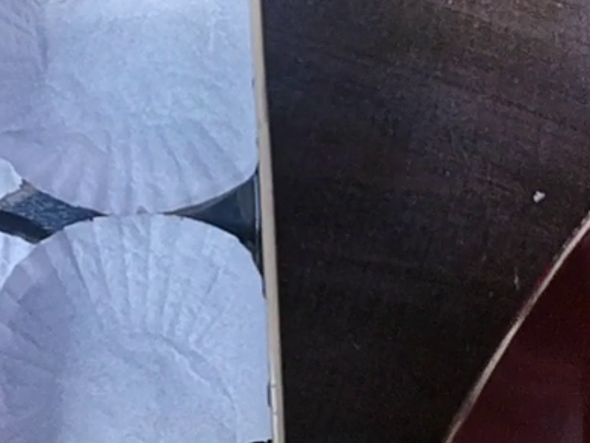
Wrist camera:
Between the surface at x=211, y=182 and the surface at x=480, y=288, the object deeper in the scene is the surface at x=480, y=288.
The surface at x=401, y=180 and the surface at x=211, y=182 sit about 6 cm from each other.
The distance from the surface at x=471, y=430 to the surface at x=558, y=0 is 13 cm.
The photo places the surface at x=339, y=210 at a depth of 14 cm.
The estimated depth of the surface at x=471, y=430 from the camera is 13 cm.
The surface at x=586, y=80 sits 14 cm from the camera.
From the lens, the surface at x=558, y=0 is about 14 cm away.
